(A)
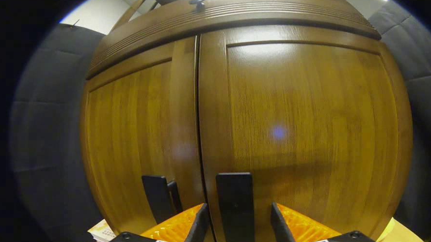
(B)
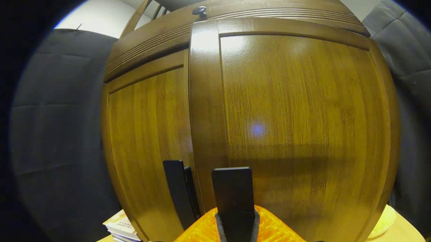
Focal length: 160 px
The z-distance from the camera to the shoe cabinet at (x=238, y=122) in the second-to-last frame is 14.8 cm.
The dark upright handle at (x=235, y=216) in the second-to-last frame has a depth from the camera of 12.6 cm.
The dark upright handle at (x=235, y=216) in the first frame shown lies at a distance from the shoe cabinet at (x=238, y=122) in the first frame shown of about 10.8 cm.
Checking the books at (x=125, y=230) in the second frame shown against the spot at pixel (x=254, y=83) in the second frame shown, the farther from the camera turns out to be the books at (x=125, y=230) in the second frame shown.
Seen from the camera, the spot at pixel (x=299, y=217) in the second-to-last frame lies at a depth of 9.0 cm.
